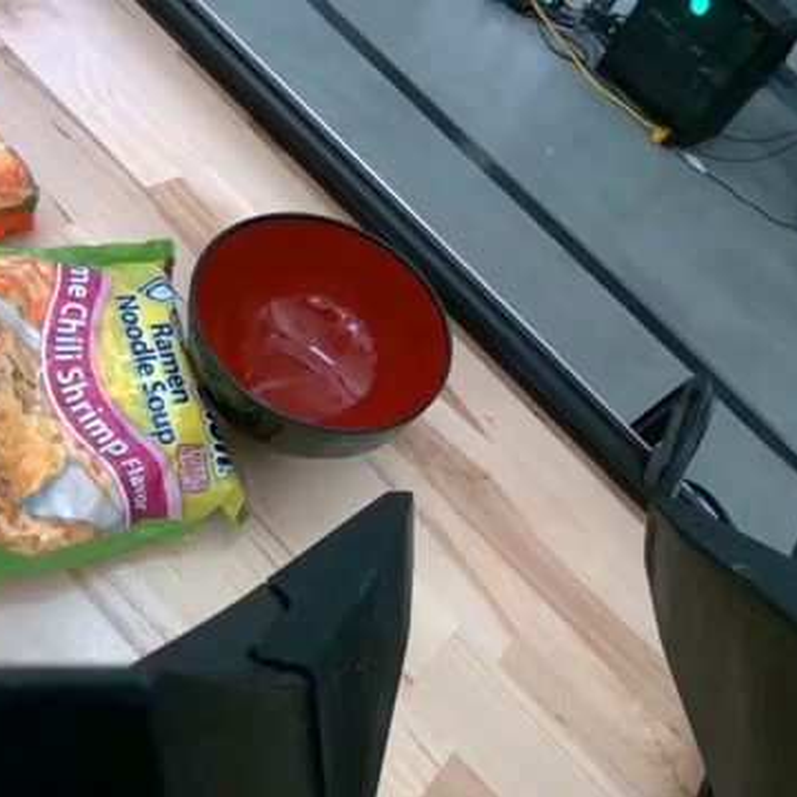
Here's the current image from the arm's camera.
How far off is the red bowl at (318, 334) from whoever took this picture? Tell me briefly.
The depth is 13.3 in.
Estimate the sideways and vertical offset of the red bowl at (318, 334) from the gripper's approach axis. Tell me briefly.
Go 3.1 in left and 1.3 in down.
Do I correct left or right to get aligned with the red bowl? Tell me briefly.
From what I can see, left.
